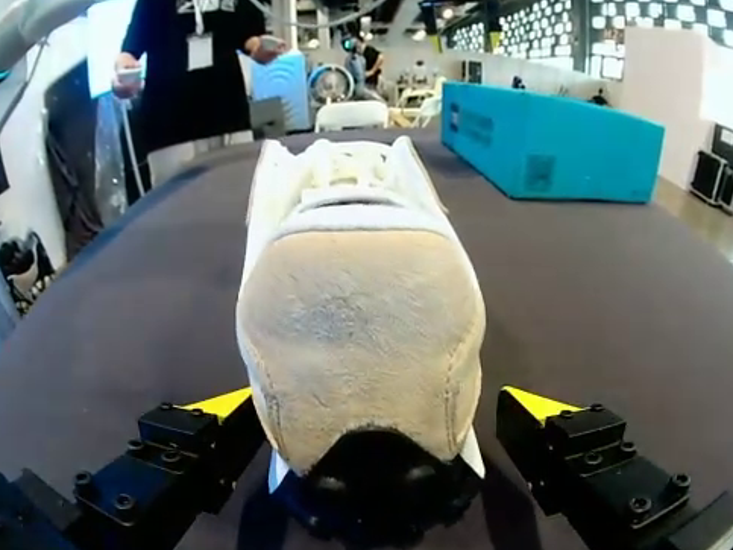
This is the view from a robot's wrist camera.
Judging by eye, the spot at pixel (515,280) is 23.6 centimeters from the camera.
Along the optical axis, the spot at pixel (595,60) is offset behind the spot at pixel (484,210) by 337.0 centimeters.
The z-distance from the camera to the spot at pixel (524,283) is 23.2 centimeters.
From the lens, the spot at pixel (527,195) is about 37.0 centimeters away.
The spot at pixel (155,398) sits 15.8 centimeters from the camera.
Seen from the camera, the spot at pixel (632,318) lies at a depth of 18.4 centimeters.
